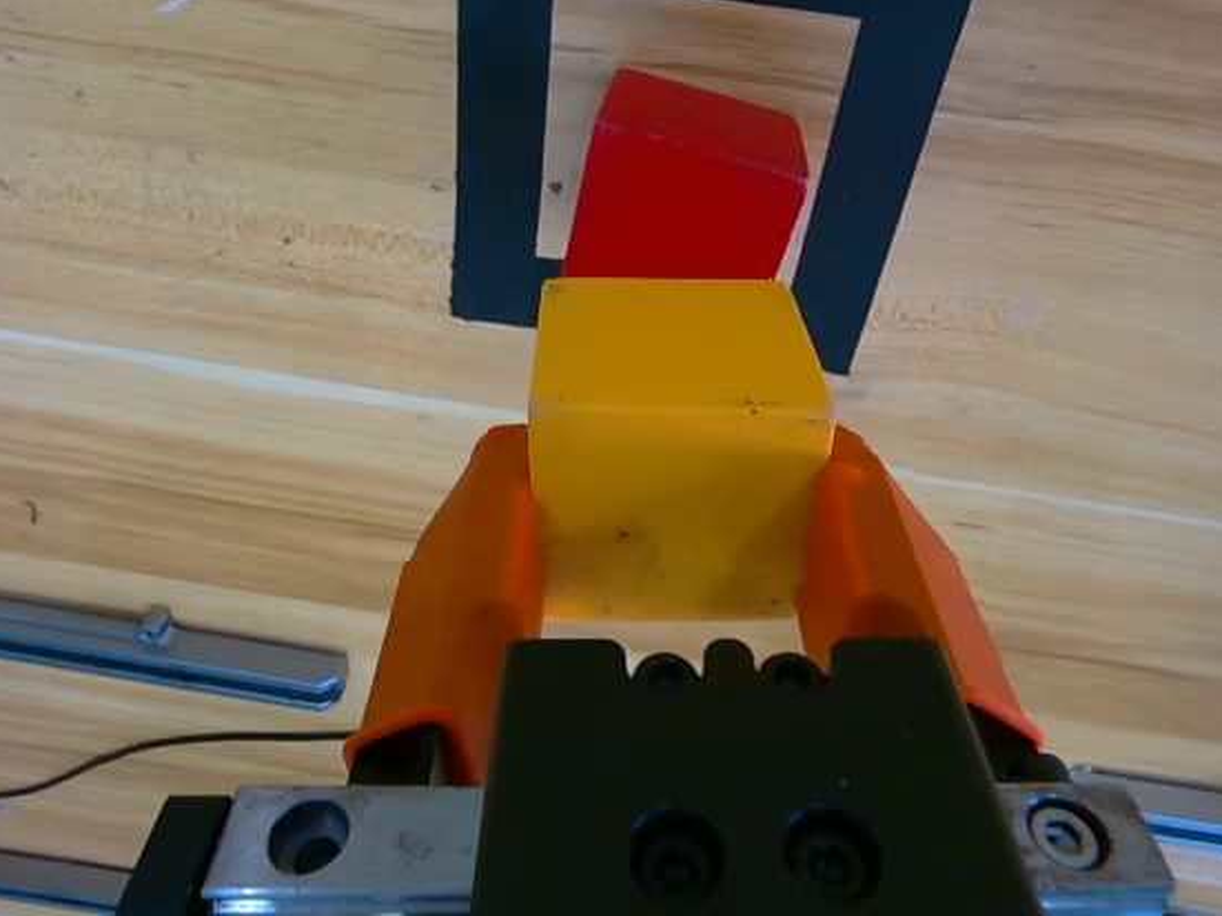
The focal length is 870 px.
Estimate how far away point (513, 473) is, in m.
0.13
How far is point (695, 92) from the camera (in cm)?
18.1
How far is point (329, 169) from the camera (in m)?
0.20
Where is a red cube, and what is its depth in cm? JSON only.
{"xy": [686, 185], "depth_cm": 15.5}
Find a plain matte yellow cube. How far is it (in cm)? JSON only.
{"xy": [679, 438], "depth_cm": 11.7}
